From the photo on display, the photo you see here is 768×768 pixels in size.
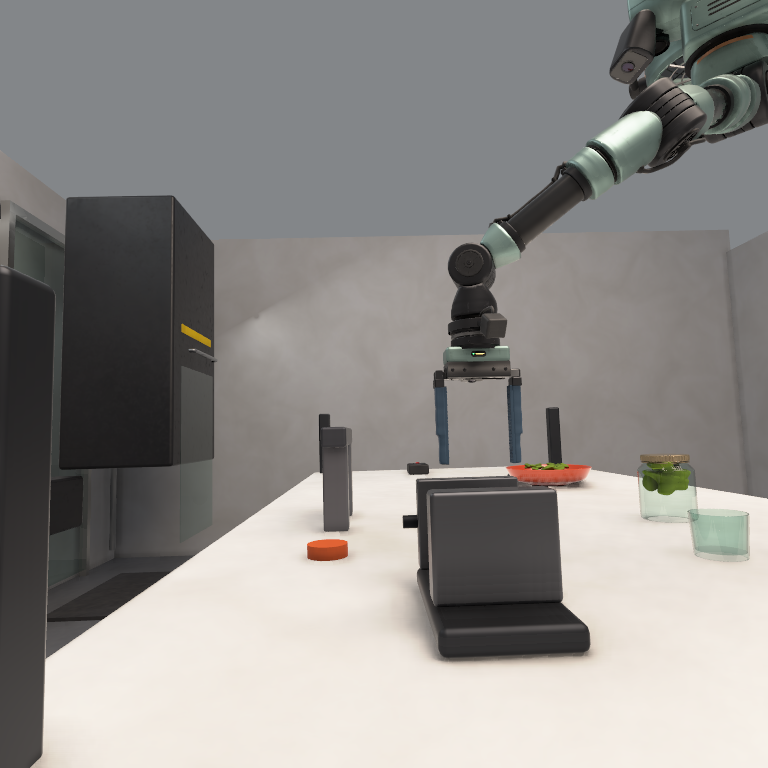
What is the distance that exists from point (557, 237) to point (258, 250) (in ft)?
8.39

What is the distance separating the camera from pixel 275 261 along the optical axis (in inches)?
176.47

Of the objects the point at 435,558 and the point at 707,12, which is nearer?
the point at 435,558

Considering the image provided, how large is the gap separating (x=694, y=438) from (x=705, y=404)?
0.999 ft

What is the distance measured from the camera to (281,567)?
77.1 cm

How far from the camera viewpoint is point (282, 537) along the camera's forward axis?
999mm

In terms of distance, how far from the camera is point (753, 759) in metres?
0.30

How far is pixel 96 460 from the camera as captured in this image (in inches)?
113.98

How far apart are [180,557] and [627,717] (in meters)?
4.37

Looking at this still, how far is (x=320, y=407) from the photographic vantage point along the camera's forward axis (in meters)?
4.38

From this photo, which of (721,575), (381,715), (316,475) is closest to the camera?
(381,715)

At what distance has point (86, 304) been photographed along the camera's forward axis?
2.97 m

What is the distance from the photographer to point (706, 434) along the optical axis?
174.52 inches

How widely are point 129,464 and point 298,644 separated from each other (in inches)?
108.39

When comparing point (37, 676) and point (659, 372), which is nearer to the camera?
point (37, 676)

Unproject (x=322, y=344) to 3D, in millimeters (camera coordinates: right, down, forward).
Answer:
(-513, -330, 4426)

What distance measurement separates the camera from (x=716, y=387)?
14.672 ft

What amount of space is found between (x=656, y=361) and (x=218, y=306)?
12.184 ft

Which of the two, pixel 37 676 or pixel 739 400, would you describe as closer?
pixel 37 676

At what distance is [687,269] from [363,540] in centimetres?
465.3

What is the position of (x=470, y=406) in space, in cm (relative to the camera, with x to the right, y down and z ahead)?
(71.9, 18.7, 440.8)

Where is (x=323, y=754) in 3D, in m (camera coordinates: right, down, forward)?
(-0.036, 0.222, 0.317)

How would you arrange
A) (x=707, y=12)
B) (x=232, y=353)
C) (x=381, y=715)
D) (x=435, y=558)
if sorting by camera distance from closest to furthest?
(x=381, y=715)
(x=435, y=558)
(x=707, y=12)
(x=232, y=353)
